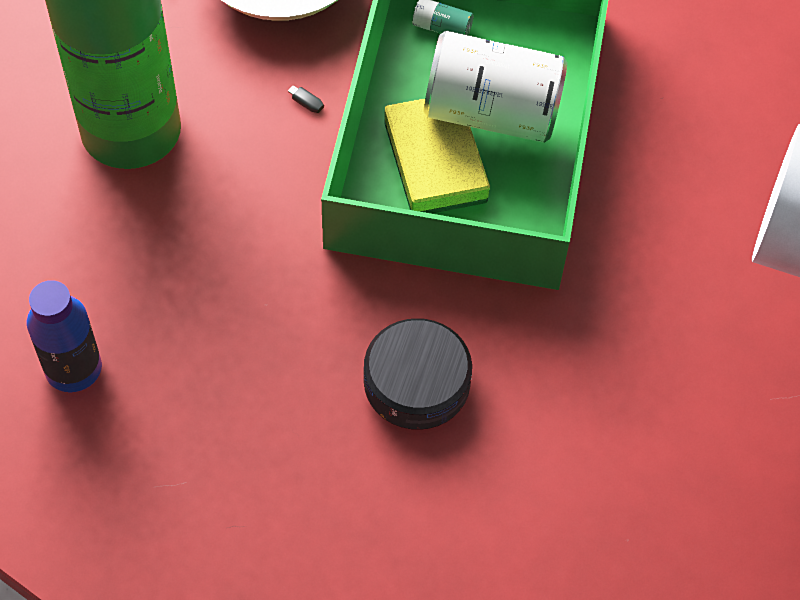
how far past the bottle at (63, 337) is the battery at (442, 18), depth-wise
In m, please. Answer in JSON.
=> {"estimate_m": 0.24}
how far away is the can at (495, 86) from the camera in this shot
In m, please. Answer in JSON.
=> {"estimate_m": 1.28}
Camera-wise, the spot at (172, 30) or the spot at (266, 513), which is closer? Answer in JSON.
=> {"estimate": "spot at (266, 513)"}
Is it more than 3.1 meters from the camera to the spot at (38, 94)? Answer in JSON.
=> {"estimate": false}
Estimate how far the can at (495, 86) lies from the battery at (442, 18) in the physical scene. In m, please. Answer in JSON.
=> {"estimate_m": 0.15}
Kindly provide the distance between the bottle at (63, 337) and the spot at (332, 450). In m, please. Answer in JSON.
=> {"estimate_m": 0.22}
